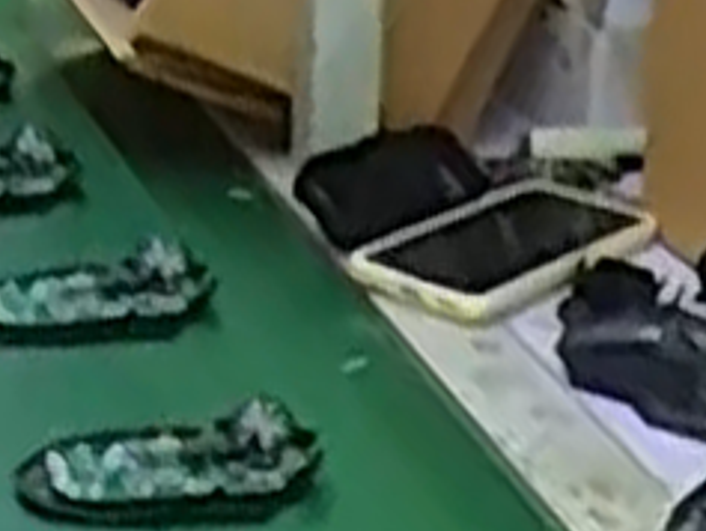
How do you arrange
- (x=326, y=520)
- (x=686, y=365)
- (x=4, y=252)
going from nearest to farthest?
(x=326, y=520) → (x=686, y=365) → (x=4, y=252)

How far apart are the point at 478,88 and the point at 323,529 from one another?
0.468 meters

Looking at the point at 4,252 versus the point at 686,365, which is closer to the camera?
the point at 686,365

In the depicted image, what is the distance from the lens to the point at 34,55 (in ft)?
4.670

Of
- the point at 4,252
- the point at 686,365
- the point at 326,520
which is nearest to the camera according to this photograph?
the point at 326,520

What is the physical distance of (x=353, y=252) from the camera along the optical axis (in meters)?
1.133

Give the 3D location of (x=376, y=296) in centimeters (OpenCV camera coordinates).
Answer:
(1.1, 1.5, 106.6)

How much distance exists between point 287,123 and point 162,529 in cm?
41.2

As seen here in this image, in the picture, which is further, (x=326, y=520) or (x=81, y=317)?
(x=81, y=317)

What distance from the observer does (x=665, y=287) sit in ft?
3.543

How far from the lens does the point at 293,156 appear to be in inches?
46.75

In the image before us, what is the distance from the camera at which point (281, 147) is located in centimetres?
122.2

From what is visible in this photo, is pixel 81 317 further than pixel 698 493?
Yes

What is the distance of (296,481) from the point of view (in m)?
0.896

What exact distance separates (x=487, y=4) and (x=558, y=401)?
326mm

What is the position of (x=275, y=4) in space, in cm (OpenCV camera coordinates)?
(-4.2, -14.0, 121.7)

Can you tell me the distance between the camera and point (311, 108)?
118.6 centimetres

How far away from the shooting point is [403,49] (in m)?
1.196

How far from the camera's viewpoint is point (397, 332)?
1030mm

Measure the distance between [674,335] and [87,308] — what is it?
0.890ft

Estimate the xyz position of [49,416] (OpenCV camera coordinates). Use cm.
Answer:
(-13.0, 6.4, 96.4)

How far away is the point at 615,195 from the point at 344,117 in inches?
6.07

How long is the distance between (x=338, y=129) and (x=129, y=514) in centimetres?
36.1
